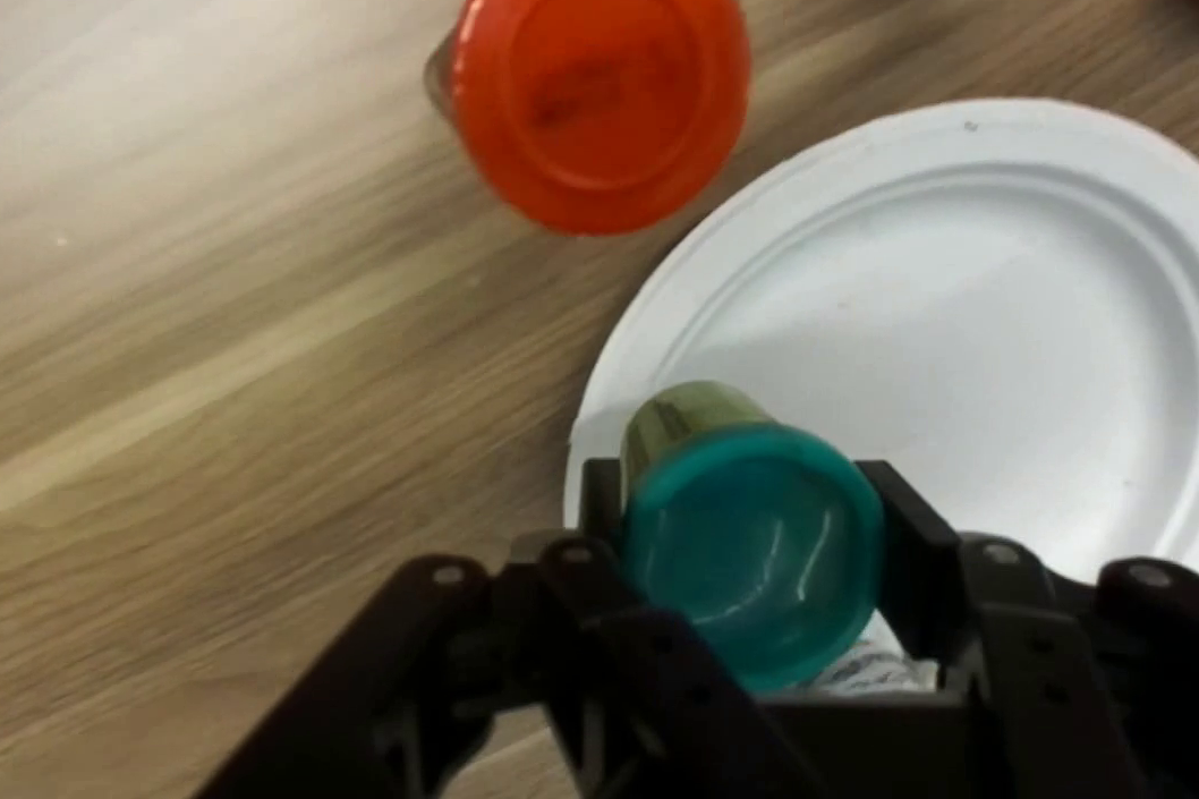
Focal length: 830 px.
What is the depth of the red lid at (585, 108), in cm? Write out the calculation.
Real size ≈ 4.3 cm
Endpoints: (453, 108), (745, 108)
Size in the image = 745 - 453 = 292 px
Distance = focal length × real size / size in the image = 830 × 4.3 / 292 = 12.2 cm
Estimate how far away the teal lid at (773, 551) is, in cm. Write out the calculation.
Real size ≈ 4.7 cm
Endpoints: (668, 456), (859, 630)
Size in the image = √((859 - 668)² + (630 - 456)²) = 258 px
Distance = focal length × real size / size in the image = 830 × 4.7 / 258 = 15.1 cm
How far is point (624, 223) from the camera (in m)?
0.126
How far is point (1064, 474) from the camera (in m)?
0.274
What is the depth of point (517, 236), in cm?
23.2
